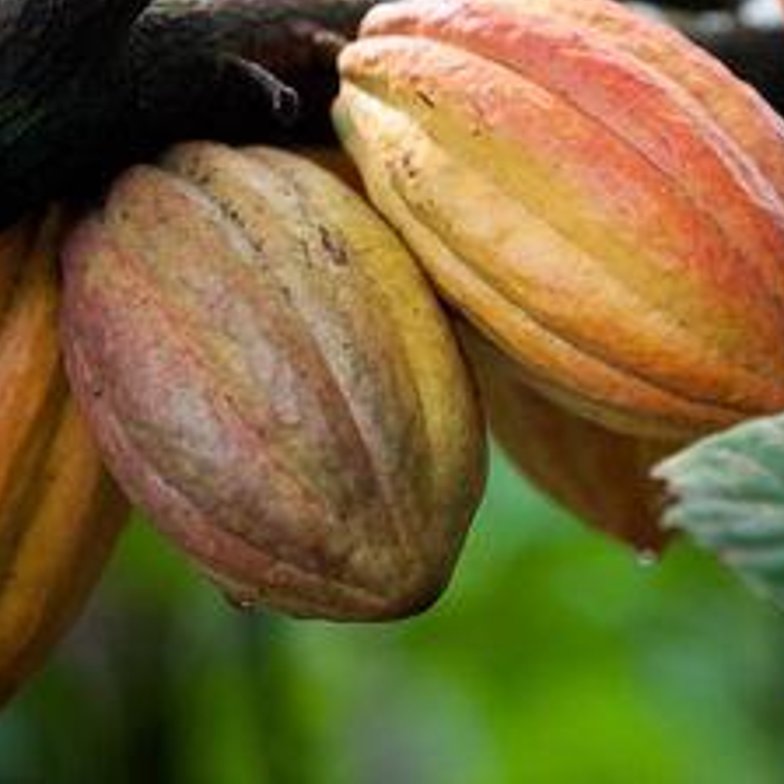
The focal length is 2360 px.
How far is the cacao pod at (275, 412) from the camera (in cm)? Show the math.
Edges: (275, 148), (275, 610)
Real size ~ 16.0 cm
Size in pixels = 610 - 148 = 462 px
Depth = focal length * real size / size in pixels = 2360 * 16.0 / 462 = 81.7 cm
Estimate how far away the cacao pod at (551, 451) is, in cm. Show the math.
Edges: (455, 321), (674, 451)
Real size ~ 10.6 cm
Size in pixels = sqrt((674 - 455)**2 + (451 - 321)**2) = 255 px
Depth = focal length * real size / size in pixels = 2360 * 10.6 / 255 = 98.1 cm
